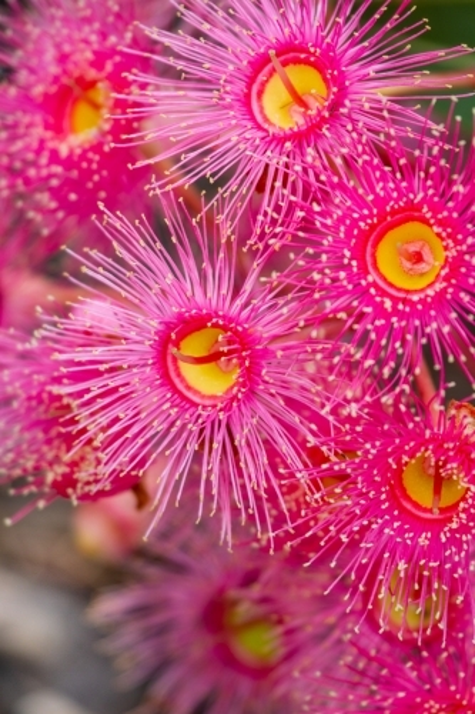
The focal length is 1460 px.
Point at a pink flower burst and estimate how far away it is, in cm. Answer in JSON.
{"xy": [193, 364], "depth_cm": 16.7}
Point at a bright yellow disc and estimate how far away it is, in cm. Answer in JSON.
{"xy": [402, 247], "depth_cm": 16.6}
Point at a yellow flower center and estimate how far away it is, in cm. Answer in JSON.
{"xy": [288, 92], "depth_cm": 16.1}
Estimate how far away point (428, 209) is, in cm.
16.3
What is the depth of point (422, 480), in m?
0.169
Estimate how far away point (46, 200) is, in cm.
18.9
